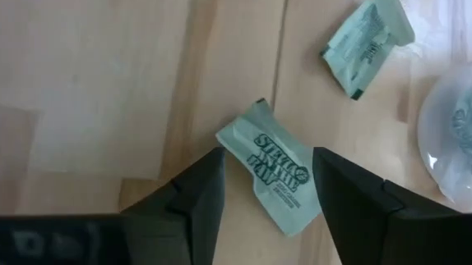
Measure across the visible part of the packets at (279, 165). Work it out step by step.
Actual size ≈ 5.9 cm
Edge pixels: (243, 113), (314, 217)
Size in the image = √((314 − 243)² + (217 − 113)²) = 126 px
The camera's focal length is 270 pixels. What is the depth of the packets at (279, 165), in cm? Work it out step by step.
Depth = focal length × actual size ÷ size in the image = 270 × 5.9 ÷ 126 = 12.6 cm
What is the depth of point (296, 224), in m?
0.122
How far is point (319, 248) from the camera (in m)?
0.126
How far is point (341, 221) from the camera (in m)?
0.082
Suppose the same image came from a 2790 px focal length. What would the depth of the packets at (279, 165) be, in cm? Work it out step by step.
Depth = focal length × actual size ÷ size in the image = 2790 × 5.9 ÷ 126 = 130.6 cm
